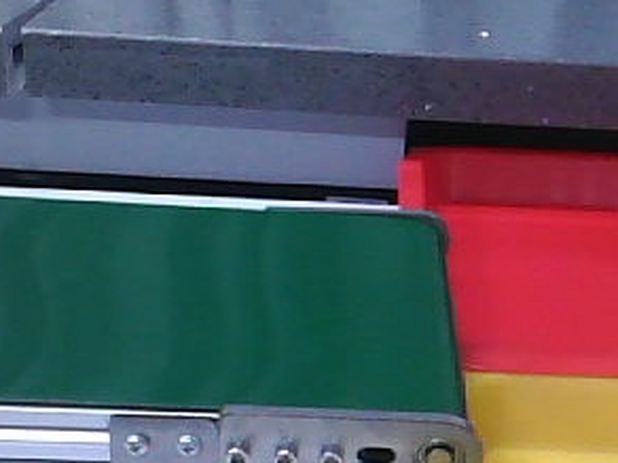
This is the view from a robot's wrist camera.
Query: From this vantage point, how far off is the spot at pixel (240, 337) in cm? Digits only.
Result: 36
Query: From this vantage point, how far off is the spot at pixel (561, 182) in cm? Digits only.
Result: 62
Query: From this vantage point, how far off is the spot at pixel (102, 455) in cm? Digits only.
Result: 32
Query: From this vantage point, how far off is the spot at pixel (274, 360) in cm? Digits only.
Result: 34
